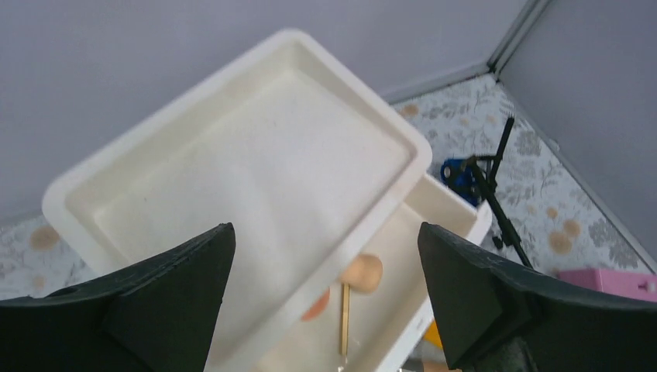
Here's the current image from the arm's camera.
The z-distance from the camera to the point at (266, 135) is 32 cm.
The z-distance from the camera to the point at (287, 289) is 26 cm.
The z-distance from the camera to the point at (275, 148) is 31 cm.
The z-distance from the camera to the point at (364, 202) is 29 cm.
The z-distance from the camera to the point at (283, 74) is 34 cm.
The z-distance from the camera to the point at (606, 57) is 55 cm.
